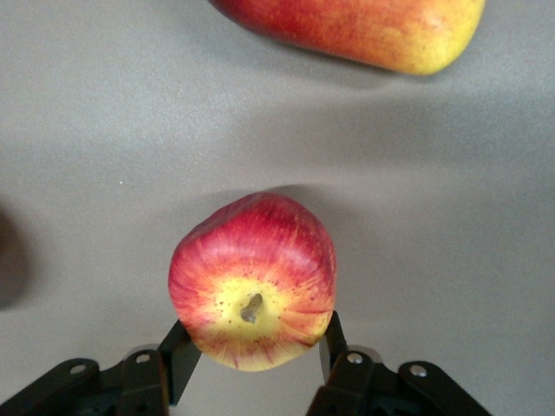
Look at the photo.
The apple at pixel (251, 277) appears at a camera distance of 4.6in.
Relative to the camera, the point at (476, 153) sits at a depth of 6.5in.
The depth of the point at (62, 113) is 6.7in.
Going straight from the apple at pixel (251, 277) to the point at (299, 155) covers 3.0in.
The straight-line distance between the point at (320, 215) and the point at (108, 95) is 4.9in.
